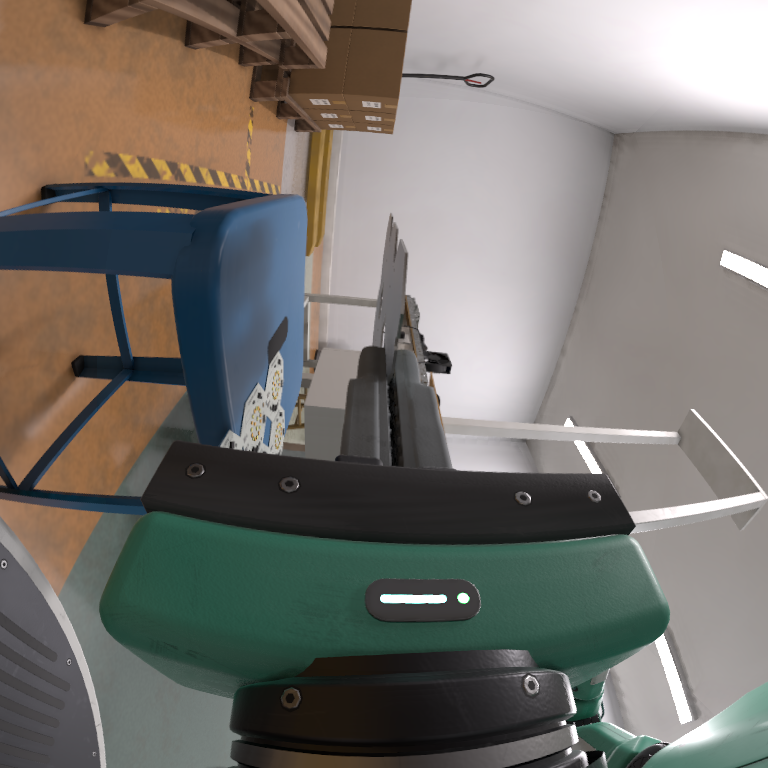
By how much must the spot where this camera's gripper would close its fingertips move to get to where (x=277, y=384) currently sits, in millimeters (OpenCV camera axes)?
(-98, 8, 159)

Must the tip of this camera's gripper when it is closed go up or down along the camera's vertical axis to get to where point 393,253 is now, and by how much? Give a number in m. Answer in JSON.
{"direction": "up", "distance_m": 0.057}

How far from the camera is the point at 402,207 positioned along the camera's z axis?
3185 mm

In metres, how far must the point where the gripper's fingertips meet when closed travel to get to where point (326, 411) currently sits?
0.68

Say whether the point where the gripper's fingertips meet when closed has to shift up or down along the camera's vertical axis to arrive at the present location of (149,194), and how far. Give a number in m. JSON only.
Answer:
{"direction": "up", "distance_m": 0.231}

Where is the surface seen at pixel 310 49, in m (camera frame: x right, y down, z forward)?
(-0.196, -0.892, 0.671)

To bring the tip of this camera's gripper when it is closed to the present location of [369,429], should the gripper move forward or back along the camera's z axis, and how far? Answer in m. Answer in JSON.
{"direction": "back", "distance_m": 0.056}

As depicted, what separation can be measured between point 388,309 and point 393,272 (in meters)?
0.02

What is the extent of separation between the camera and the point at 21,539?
335mm

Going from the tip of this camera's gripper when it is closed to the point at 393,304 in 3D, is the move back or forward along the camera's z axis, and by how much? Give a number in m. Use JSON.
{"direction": "back", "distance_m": 0.020}

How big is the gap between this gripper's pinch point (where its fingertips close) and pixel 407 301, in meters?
1.85

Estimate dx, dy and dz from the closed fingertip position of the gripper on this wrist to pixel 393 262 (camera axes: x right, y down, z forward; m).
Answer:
(0.004, -0.051, 0.005)

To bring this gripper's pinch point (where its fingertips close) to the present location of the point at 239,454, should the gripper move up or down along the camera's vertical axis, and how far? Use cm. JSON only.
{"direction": "down", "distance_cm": 2.3}

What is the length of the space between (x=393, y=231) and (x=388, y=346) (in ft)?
0.27

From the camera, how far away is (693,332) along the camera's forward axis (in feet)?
6.35

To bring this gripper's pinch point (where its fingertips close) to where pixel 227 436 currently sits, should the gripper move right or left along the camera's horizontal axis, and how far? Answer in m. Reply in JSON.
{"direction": "left", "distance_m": 0.094}

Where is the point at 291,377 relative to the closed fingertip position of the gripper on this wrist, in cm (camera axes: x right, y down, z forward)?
(-10.2, 0.1, 22.7)

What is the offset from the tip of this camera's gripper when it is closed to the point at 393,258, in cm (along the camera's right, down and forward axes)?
(0.4, -5.3, 0.6)

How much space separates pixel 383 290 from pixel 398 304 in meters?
0.11

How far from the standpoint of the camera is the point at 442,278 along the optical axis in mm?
3558
